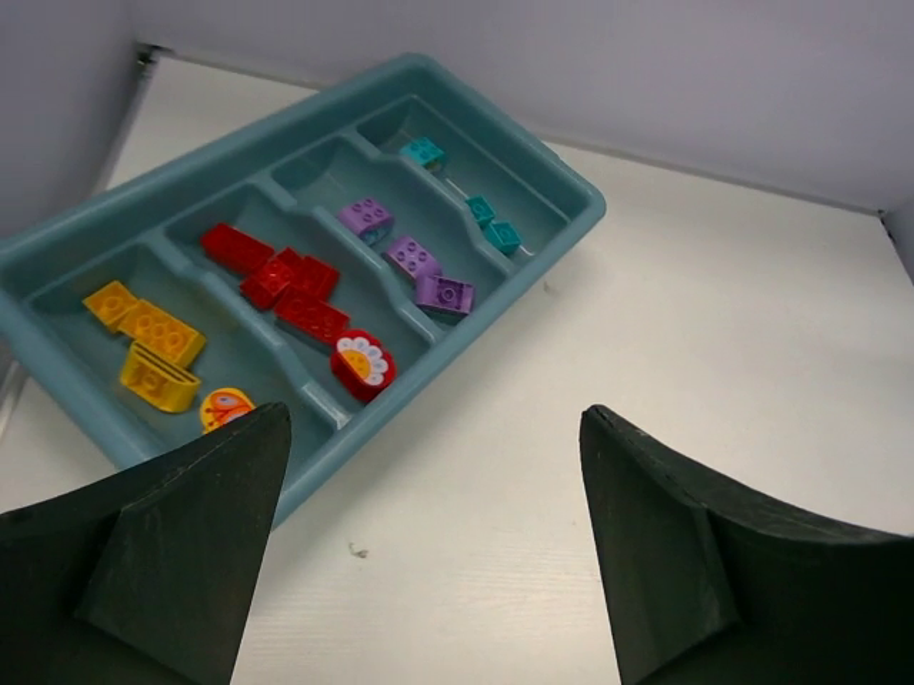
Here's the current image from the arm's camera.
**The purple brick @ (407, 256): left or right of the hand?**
left

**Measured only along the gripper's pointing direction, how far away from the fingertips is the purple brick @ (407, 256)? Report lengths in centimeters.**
about 36.2 centimeters

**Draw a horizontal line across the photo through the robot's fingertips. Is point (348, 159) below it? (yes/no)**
no

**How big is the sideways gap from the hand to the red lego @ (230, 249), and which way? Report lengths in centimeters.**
left: 20.7 centimeters

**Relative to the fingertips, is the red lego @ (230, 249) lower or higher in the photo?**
higher

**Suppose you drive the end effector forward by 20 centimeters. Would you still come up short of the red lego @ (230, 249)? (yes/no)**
yes

